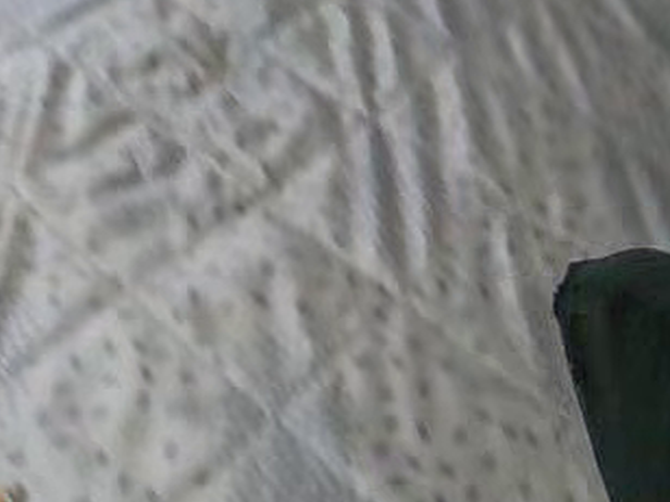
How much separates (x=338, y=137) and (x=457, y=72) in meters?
0.10

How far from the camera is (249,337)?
42.8 cm

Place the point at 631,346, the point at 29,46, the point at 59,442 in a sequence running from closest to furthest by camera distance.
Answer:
the point at 631,346 < the point at 59,442 < the point at 29,46

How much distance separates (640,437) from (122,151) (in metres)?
0.43

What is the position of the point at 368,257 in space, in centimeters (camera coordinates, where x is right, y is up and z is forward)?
(1.7, -0.3, 47.1)

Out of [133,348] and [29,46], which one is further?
[29,46]

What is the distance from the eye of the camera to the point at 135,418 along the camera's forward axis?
39.3 cm

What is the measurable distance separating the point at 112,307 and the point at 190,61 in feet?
0.62

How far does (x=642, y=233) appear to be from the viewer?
1.680ft

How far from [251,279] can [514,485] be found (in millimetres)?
156

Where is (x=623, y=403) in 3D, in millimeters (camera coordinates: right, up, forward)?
(29, -15, 95)

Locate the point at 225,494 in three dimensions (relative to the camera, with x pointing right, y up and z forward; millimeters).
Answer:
(-48, -105, 380)

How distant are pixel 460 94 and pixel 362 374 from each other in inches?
8.47

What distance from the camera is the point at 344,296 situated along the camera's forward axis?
45.3 centimetres

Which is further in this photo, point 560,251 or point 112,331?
point 560,251

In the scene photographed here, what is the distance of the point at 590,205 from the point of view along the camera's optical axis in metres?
0.52

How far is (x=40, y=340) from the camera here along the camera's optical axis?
1.341 feet

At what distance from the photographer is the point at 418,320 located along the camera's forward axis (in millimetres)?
451

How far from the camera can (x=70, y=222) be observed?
45.4cm

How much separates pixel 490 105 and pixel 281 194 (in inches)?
6.01

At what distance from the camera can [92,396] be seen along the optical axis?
396 mm

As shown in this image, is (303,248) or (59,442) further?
(303,248)

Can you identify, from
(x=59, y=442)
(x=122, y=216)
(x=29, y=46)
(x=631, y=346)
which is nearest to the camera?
(x=631, y=346)
